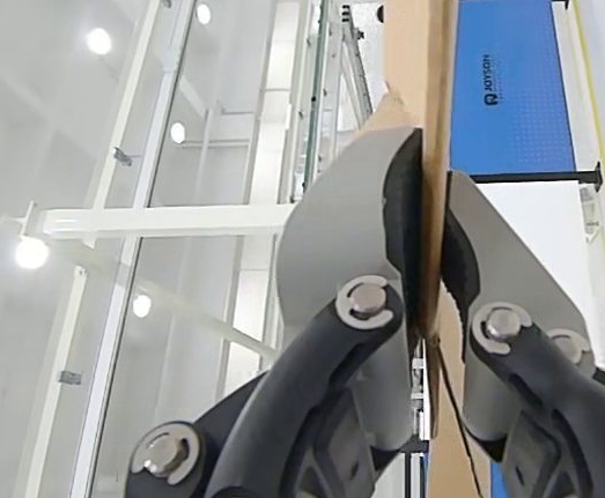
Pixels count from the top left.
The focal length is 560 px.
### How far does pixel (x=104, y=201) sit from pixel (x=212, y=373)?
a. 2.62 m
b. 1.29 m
a

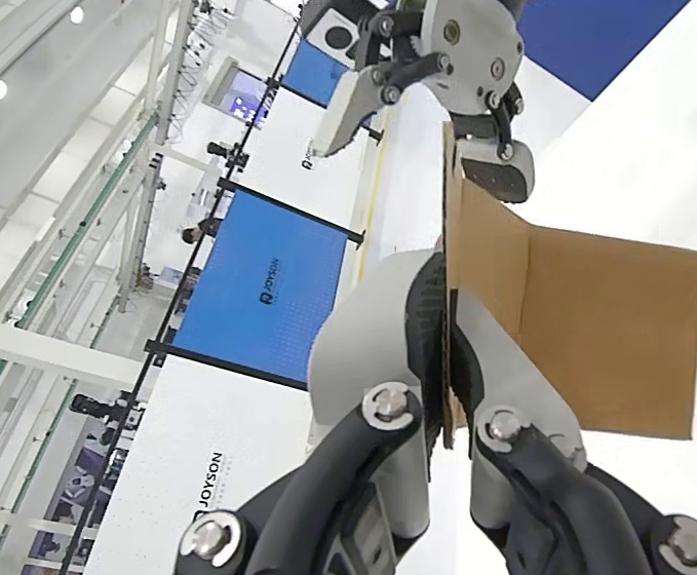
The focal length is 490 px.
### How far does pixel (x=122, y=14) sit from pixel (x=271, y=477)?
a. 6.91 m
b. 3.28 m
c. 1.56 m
a

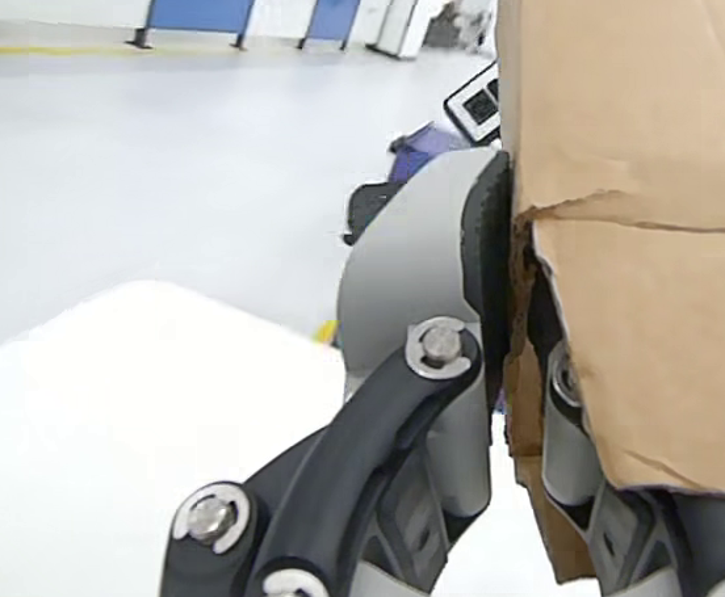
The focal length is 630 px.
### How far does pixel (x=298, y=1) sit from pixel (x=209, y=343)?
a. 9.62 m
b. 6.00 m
b

